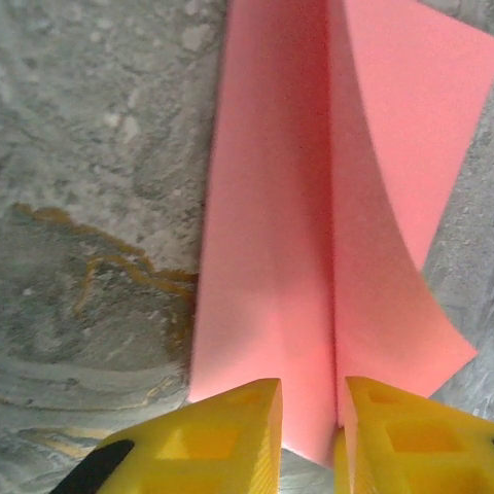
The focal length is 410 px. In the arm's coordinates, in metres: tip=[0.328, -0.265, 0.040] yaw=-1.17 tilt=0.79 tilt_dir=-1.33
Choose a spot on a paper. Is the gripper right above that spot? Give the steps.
Paper: at (352, 100)
Where the gripper would land: (248, 346)
Error right in the image ≈ 0.035 m
Error up in the image ≈ 0.058 m
Image right, in the arm's axes = (cos(yaw), sin(yaw)) = (cos(-1.17), sin(-1.17)) = (0.390, -0.921)
Image up, in the arm's axes = (-sin(yaw), cos(yaw)) = (0.921, 0.390)
Move = error right · image right + error up · image up = 0.035 · (0.390, -0.921) + 0.058 · (0.921, 0.390) = (0.067, -0.010) m
New position = tip + move = (0.328, -0.265) + (0.067, -0.010) = (0.395, -0.275) m
Length of the move = √(0.067² + (-0.010)²) = 0.068 m
Lined up (within 0.02 m)? 0.068 ≥ 0.02, so no
